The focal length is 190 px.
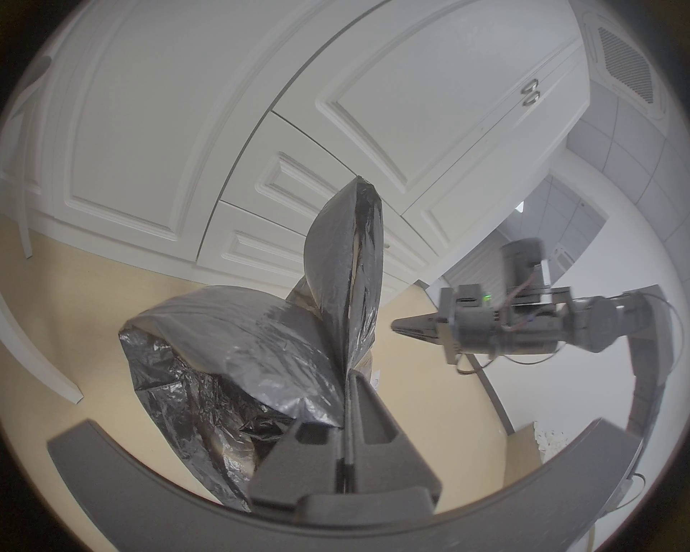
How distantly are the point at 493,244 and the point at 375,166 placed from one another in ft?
22.548

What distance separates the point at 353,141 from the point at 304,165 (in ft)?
0.337

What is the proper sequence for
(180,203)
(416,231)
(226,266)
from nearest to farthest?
(180,203) → (226,266) → (416,231)

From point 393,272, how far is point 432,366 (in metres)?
0.798

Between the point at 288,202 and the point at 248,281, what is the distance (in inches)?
10.29

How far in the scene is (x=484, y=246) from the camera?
209.56 inches

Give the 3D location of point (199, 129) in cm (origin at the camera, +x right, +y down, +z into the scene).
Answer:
(-22.4, -22.7, 19.2)

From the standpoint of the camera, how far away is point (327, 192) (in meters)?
0.368

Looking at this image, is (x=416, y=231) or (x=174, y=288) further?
(x=416, y=231)

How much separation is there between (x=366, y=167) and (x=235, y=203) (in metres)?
0.271

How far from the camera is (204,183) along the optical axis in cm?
25.9

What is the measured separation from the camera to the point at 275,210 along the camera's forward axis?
0.359 meters

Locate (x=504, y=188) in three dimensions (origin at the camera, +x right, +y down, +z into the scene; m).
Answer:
(0.623, -0.342, 0.541)

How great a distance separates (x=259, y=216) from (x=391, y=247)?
39.9 cm

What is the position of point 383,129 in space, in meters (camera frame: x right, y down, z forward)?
(0.075, -0.283, 0.296)

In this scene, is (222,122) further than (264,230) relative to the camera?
No

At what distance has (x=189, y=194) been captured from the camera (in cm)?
26.0

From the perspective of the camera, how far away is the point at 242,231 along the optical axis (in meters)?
0.364

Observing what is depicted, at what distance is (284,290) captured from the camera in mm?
572

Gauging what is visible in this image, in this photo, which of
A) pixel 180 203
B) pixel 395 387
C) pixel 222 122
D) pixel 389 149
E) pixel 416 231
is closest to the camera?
pixel 222 122

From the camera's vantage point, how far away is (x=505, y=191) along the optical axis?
21.81 inches

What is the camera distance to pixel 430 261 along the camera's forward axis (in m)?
0.746

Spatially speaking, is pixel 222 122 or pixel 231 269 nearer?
pixel 222 122
